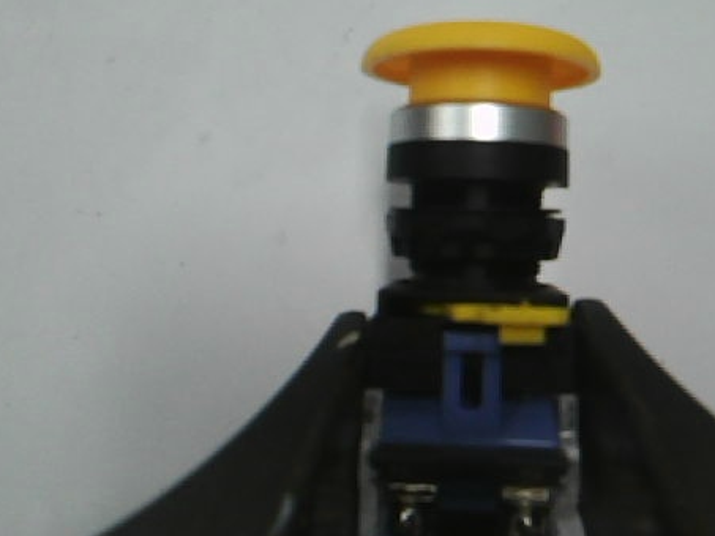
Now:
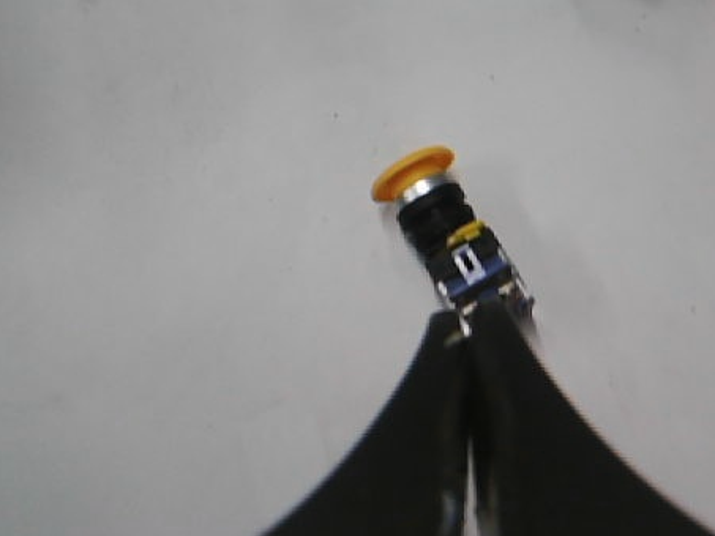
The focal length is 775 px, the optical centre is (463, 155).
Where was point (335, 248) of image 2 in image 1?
[212, 196]
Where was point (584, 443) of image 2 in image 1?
on the gripper
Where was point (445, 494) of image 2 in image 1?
on the gripper
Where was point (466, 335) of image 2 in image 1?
on the gripper
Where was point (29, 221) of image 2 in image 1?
out of view
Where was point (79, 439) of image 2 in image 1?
out of view
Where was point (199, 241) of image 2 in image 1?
out of view
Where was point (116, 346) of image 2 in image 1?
out of view
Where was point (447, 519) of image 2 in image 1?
on the gripper
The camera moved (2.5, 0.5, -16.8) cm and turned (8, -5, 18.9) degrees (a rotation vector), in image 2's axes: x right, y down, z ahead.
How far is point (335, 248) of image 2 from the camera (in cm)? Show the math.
Match in image 1: (212, 196)
Lens distortion: small
Without the rotation = (212, 196) rotated by (-8, 5, -18.9) degrees = (323, 371)
Shift in y = 371 − 248 = 123 px
Pixels from centre = 371 − 155 = 216 px
Depth = (focal length × move down − pixels from centre × move ahead) ÷ shift = (775 × 0.5 − 216 × (-16.8)) ÷ 123 = (387.5 − (-3628.8)) ÷ 123 = 4016.3 ÷ 123 = 32.7 cm
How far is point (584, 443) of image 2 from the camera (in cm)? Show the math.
Match in image 1: it moves with the camera, so can't triangulate
Estimated depth ≈ 7.7 cm
